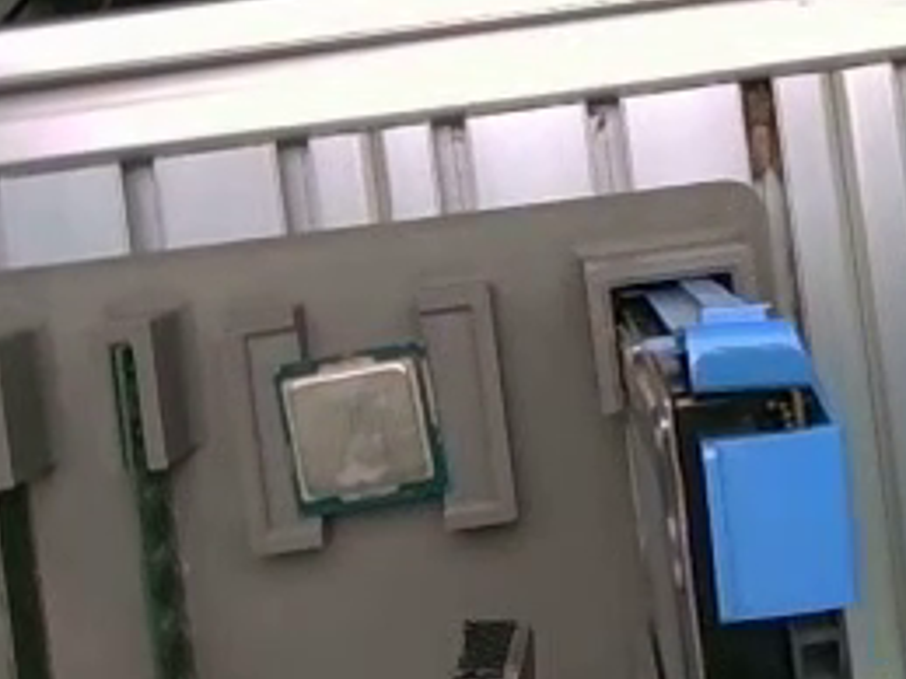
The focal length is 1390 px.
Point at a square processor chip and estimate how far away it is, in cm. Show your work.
Pixel: (358, 414)
Edges: (350, 358), (374, 507)
Size in pixels = √((374 − 350)² + (507 − 358)²) = 151 px
Physical size ≈ 3.7 cm
Depth = focal length × physical size / size in pixels = 1390 × 3.7 / 151 = 34.1 cm
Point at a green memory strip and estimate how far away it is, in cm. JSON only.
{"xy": [148, 484], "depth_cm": 32.4}
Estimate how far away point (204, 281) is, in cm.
34.2
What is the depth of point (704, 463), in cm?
19.7
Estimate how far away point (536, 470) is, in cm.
34.4
